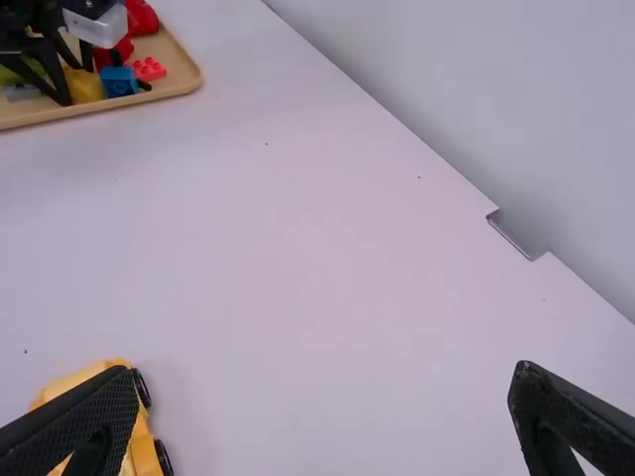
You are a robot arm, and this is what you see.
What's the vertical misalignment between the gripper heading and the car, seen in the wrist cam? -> Down by 12.3 cm
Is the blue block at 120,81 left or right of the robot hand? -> Left
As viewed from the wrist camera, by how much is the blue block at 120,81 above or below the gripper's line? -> Up by 4.7 cm
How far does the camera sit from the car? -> 20.8 cm
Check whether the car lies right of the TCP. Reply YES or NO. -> NO
